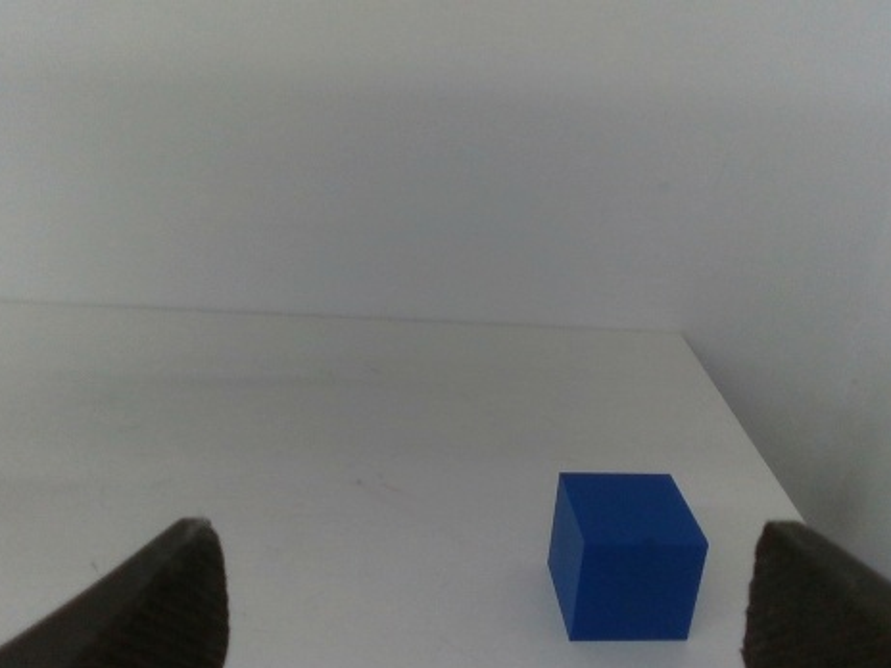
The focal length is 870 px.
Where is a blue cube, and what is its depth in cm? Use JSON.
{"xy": [625, 559], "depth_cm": 33.5}
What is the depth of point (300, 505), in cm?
43.5
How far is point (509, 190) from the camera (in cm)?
61.7
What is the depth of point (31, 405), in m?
0.513
